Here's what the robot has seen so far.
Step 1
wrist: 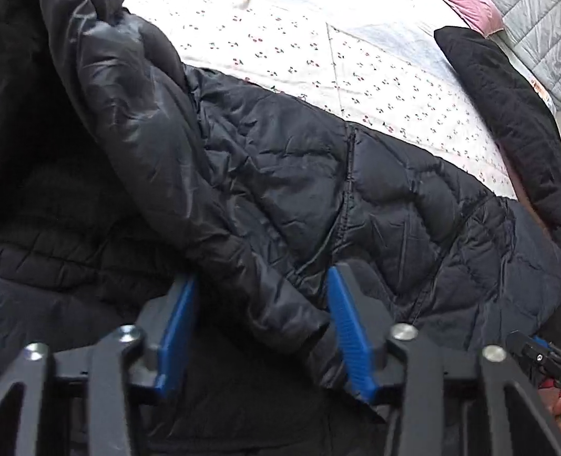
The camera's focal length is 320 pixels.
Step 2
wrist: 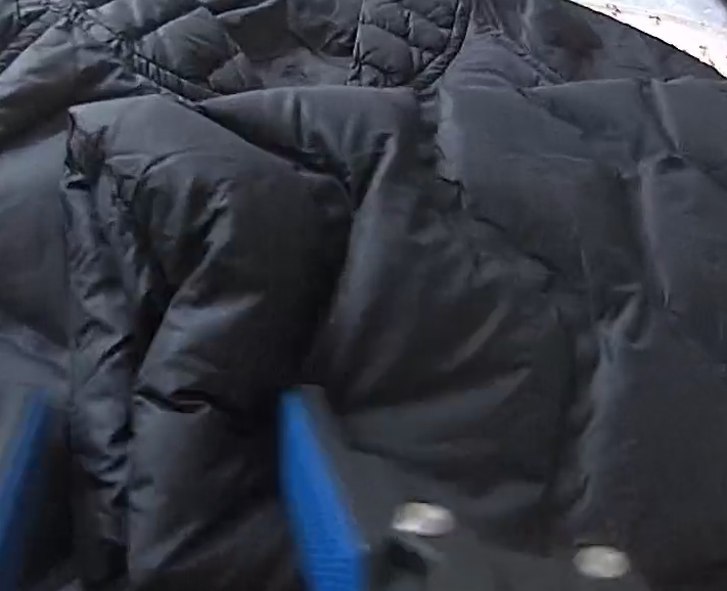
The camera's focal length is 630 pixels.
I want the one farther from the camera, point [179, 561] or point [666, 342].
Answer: Point [666, 342].
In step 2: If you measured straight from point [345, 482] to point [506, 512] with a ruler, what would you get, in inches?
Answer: ~2.2 in.
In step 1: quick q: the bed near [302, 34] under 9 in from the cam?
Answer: No.
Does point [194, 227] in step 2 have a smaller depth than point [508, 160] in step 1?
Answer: Yes.
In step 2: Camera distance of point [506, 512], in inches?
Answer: ~5.0 in.
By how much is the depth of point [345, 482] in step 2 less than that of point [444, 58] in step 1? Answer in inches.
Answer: 19.4 in.
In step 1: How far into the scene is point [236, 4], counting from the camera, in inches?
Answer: ~13.9 in.
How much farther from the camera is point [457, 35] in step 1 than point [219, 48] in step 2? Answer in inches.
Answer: 13.9 in.
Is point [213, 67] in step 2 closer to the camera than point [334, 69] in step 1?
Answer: Yes.
